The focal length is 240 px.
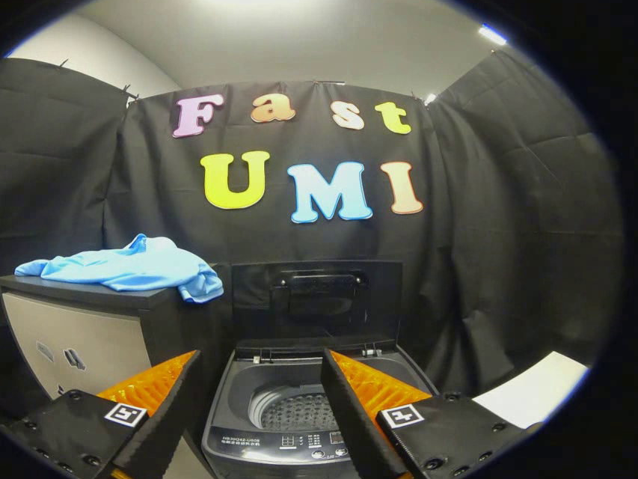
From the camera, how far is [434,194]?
1.143m

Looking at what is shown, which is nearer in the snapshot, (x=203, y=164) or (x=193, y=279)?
(x=193, y=279)

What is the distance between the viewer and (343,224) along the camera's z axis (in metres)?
1.078

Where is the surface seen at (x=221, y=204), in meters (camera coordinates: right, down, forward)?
(-0.426, -0.185, 1.022)

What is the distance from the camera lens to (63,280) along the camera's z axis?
8.27 inches

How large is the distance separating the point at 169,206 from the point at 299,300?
2.730ft

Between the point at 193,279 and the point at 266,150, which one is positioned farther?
the point at 266,150

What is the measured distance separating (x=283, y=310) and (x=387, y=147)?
110.1 centimetres

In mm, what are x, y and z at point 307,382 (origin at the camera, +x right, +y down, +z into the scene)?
(-10, 355, 449)

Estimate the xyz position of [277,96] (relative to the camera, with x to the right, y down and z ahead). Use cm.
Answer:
(-17.7, -92.8, 114.1)

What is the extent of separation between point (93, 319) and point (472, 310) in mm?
1248

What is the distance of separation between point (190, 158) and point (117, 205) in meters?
0.435

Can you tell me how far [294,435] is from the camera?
235 millimetres

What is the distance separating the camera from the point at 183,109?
1013 millimetres

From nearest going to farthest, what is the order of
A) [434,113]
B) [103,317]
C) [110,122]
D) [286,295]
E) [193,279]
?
[103,317] < [193,279] < [286,295] < [110,122] < [434,113]

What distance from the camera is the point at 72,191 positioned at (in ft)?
1.944

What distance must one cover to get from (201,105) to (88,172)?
28.60 inches

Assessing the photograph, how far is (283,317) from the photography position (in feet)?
1.617

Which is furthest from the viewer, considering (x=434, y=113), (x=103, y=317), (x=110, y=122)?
(x=434, y=113)

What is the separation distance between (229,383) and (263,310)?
0.622 ft

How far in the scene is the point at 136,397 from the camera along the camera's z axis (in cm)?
6.0

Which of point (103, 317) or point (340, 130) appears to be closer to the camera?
point (103, 317)

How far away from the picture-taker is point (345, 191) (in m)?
1.101
